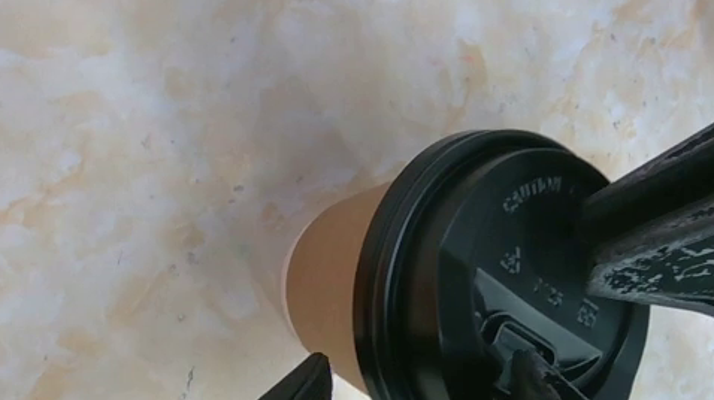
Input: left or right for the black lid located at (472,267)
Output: right
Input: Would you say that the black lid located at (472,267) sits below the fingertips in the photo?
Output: no
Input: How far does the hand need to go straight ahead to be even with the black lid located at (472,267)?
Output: about 16 mm
